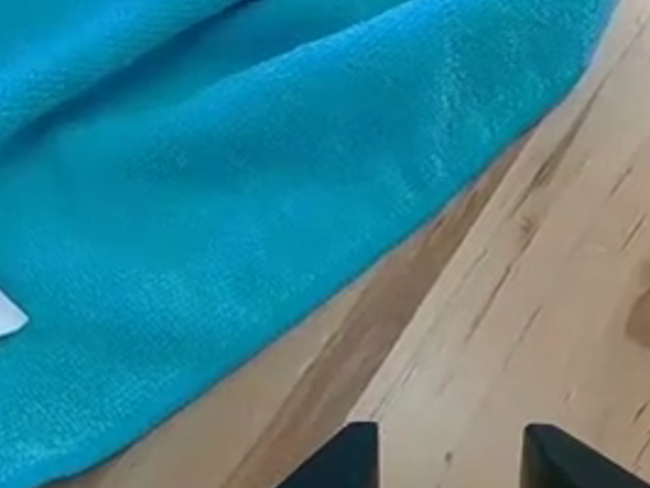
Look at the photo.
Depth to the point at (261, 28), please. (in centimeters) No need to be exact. About 26 centimeters.
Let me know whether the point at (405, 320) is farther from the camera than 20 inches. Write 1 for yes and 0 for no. 0
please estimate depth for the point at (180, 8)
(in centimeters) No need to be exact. Around 24 centimeters.
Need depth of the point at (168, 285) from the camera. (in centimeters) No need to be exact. The point at (168, 285) sits about 23 centimeters away.
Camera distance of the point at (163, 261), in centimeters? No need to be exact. About 24 centimeters.
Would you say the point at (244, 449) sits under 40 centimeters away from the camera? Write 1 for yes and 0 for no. 1
